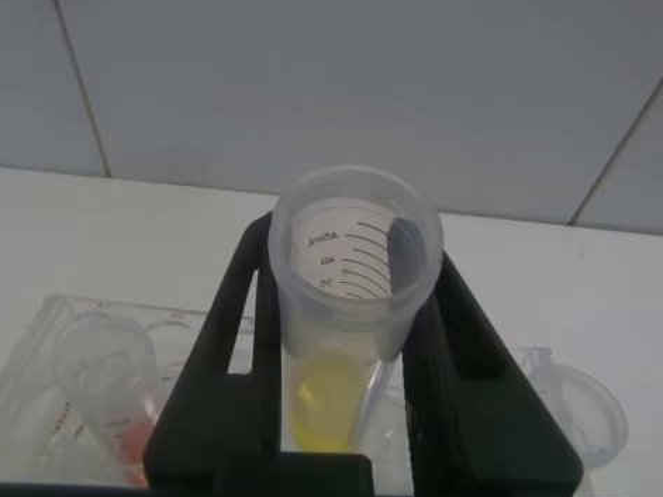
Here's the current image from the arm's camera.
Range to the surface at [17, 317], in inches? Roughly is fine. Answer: 11 in, roughly.
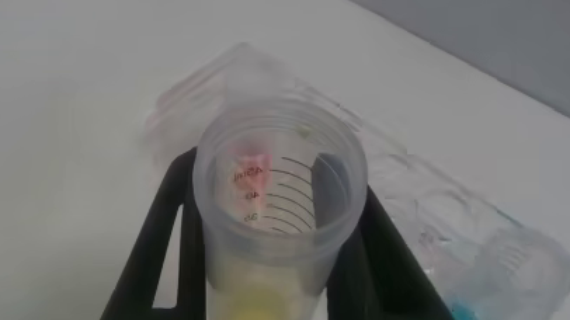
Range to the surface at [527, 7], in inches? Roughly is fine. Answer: 15 in, roughly.
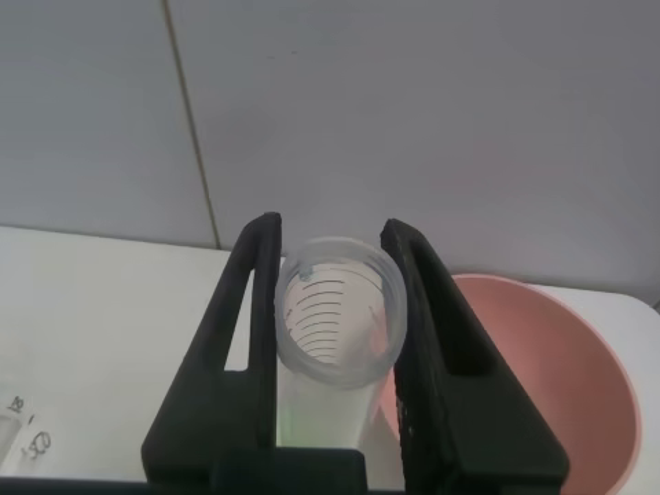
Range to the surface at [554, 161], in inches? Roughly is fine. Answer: 12 in, roughly.
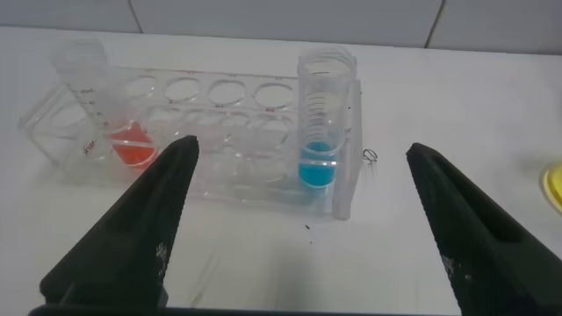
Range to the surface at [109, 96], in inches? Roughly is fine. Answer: 7 in, roughly.
